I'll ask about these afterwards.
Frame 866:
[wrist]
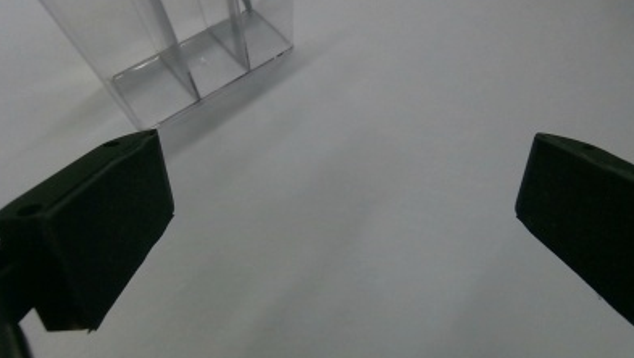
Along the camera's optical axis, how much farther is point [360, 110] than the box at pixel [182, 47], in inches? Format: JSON {"estimate_in": 1.7}
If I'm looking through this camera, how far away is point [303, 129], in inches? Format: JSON {"estimate_in": 9.2}
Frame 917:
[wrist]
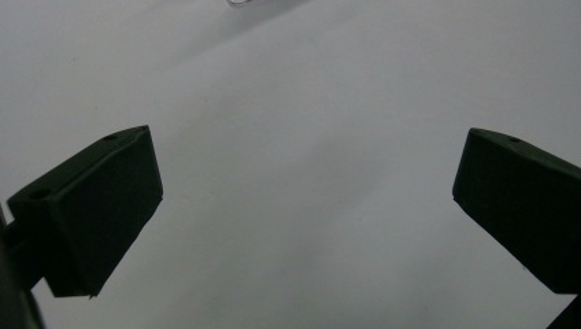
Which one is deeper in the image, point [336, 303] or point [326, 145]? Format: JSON {"estimate": "point [326, 145]"}
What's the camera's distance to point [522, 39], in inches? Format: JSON {"estimate_in": 9.3}
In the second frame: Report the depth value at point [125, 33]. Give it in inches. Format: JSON {"estimate_in": 9.1}
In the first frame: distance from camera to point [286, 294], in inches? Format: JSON {"estimate_in": 7.3}
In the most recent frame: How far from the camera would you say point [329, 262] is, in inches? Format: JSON {"estimate_in": 6.5}
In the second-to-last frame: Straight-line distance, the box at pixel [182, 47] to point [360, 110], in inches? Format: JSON {"estimate_in": 4.6}
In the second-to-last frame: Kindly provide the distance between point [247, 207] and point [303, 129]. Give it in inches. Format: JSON {"estimate_in": 2.5}
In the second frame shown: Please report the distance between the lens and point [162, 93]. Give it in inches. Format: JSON {"estimate_in": 8.2}
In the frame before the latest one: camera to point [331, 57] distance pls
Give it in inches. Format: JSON {"estimate_in": 10.4}
